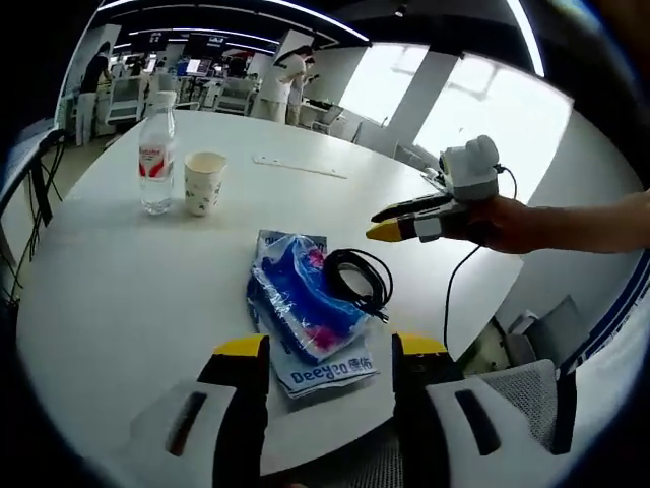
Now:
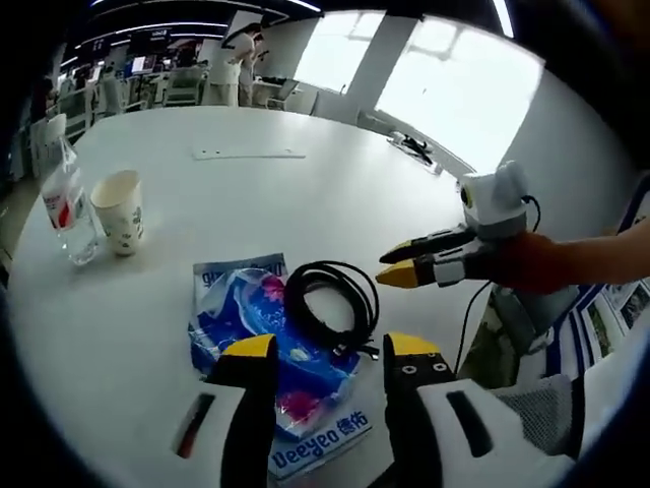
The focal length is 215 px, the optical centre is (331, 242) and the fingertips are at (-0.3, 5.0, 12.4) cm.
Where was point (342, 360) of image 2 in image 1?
[361, 309]
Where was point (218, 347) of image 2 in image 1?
[272, 285]
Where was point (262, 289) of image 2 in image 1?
[308, 257]
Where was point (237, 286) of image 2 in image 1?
[295, 244]
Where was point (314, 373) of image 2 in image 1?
[340, 309]
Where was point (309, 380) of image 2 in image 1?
[335, 315]
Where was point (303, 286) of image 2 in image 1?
[336, 264]
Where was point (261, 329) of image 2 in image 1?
[306, 277]
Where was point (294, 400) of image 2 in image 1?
[320, 332]
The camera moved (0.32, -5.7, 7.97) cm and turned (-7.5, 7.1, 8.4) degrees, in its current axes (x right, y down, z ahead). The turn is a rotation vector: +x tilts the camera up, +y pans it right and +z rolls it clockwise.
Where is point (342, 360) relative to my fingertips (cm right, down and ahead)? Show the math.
In image 1: (361, 309)
Lens distortion: too large to triangulate
Depth by eye: about 17.1 cm
Right of the camera: about 1.0 cm
Down from the camera: about 10.5 cm
Offset = (right, down, depth) - fingertips = (1.0, 10.5, 17.1) - (-0.3, 5.0, 12.4) = (1.3, 5.5, 4.7) cm
Between the fingers? no
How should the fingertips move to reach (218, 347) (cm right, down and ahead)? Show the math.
In image 1: (272, 285)
Lens distortion: too large to triangulate
Depth by eye: about 13.8 cm
Right of the camera: about -8.9 cm
Down from the camera: about 8.3 cm
Offset = (right, down, depth) - fingertips = (-8.9, 8.3, 13.8) - (-0.3, 5.0, 12.4) = (-8.6, 3.3, 1.4) cm
Between the fingers? no
